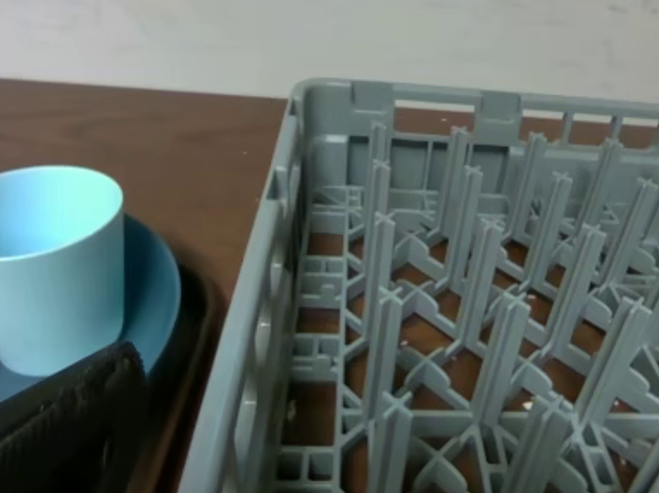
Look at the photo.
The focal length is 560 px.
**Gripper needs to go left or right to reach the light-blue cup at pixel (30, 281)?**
left

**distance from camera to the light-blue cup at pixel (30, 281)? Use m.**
0.230 m

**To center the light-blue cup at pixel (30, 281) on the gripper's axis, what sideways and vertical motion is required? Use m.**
0.155 m left, 0.061 m down

